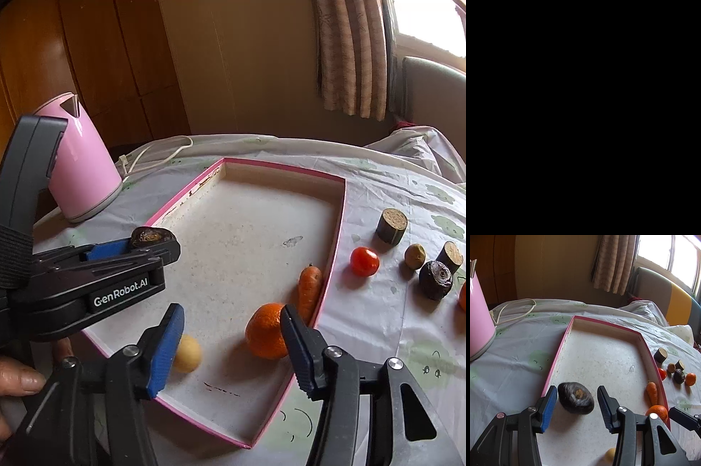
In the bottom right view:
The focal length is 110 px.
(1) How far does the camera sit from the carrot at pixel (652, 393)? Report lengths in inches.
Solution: 6
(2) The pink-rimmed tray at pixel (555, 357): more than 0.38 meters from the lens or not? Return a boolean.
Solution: false
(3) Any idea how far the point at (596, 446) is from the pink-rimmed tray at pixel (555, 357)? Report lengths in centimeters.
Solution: 14
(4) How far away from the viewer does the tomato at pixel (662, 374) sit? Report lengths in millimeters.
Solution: 191
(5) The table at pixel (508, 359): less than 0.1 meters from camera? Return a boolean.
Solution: false
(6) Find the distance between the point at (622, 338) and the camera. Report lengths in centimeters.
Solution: 28
